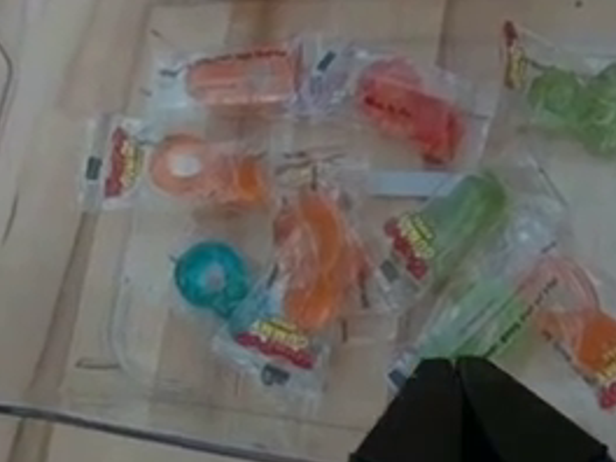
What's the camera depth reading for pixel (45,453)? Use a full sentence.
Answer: Pixel (45,453) has a depth from the camera of 30.2 centimeters.
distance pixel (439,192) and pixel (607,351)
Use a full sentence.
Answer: The direct distance between pixel (439,192) and pixel (607,351) works out to 8.0 centimeters.
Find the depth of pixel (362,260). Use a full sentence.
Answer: Measured from the camera, pixel (362,260) is 27.4 centimeters away.
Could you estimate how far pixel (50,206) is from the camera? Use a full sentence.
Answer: The z-distance from the camera to pixel (50,206) is 33.6 centimeters.
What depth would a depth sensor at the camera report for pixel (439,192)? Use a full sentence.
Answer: From where the picture was taken, pixel (439,192) is about 26.9 centimeters away.
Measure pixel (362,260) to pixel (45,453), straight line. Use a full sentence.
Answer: The real-world distance between pixel (362,260) and pixel (45,453) is approximately 14.8 centimeters.
